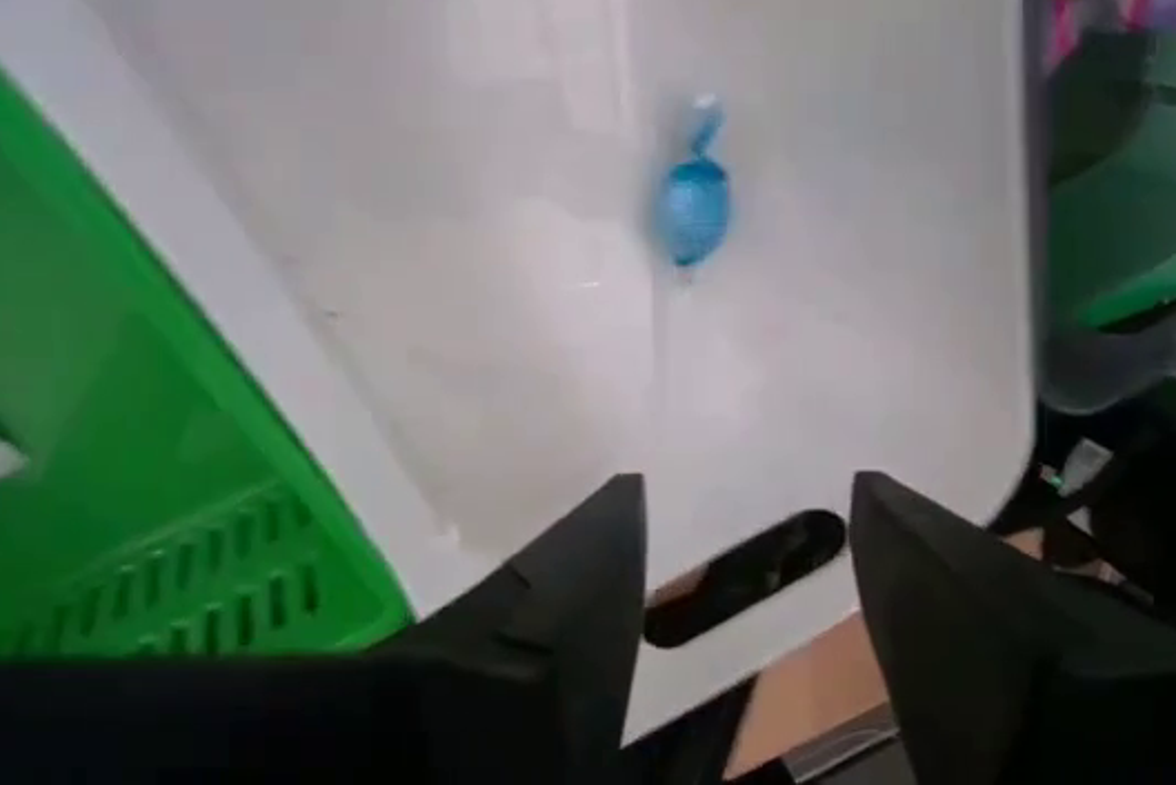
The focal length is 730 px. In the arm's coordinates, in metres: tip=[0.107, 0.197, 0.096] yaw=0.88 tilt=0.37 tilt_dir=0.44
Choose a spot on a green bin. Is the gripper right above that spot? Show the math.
Green bin: pixel (134, 543)
Where the gripper would land: (607, 285)
Error right in the image ≈ -0.119 m
Error up in the image ≈ -0.048 m
Image right, in the arm's axes = (cos(yaw), sin(yaw)) = (cos(0.88), sin(0.88)) = (0.637, 0.771)
Image up, in the arm's axes = (-sin(yaw), cos(yaw)) = (-0.771, 0.637)
Move = error right × image right + error up × image up = -0.119 × (0.637, 0.771) + (-0.048) × (-0.771, 0.637) = (-0.039, -0.122) m
Goal = tip + move = (0.107, 0.197) + (-0.039, -0.122) = (0.068, 0.075) m
Distance to move = √((-0.039)² + (-0.122)²) = 0.128 m
Lined up (within 0.02 m)? 0.128 ≥ 0.02, so no
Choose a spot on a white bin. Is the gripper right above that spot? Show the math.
White bin: pixel (514, 319)
Where the gripper would land: (607, 285)
Error right in the image ≈ -0.025 m
Error up in the image ≈ -0.006 m
Image right, in the arm's axes = (cos(yaw), sin(yaw)) = (cos(0.88), sin(0.88)) = (0.637, 0.771)
Image up, in the arm's axes = (-sin(yaw), cos(yaw)) = (-0.771, 0.637)
Move = error right × image right + error up × image up = -0.025 × (0.637, 0.771) + (-0.006) × (-0.771, 0.637) = (-0.011, -0.023) m
Goal = tip + move = (0.107, 0.197) + (-0.011, -0.023) = (0.096, 0.174) m
Distance to move = √((-0.011)² + (-0.023)²) = 0.025 m
Lined up (within 0.02 m)? 0.025 ≥ 0.02, so no
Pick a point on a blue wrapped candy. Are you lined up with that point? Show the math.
Blue wrapped candy: pixel (692, 203)
Where the gripper would land: (607, 285)
Error right in the image ≈ 0.020 m
Error up in the image ≈ 0.022 m
Image right, in the arm's axes = (cos(yaw), sin(yaw)) = (cos(0.88), sin(0.88)) = (0.637, 0.771)
Image up, in the arm's axes = (-sin(yaw), cos(yaw)) = (-0.771, 0.637)
Move = error right × image right + error up × image up = 0.020 × (0.637, 0.771) + 0.022 × (-0.771, 0.637) = (-0.004, 0.029) m
Goal = tip + move = (0.107, 0.197) + (-0.004, 0.029) = (0.103, 0.226) m
Distance to move = √((-0.004)² + 0.029²) = 0.029 m
Lined up (within 0.02 m)? 0.029 ≥ 0.02, so no
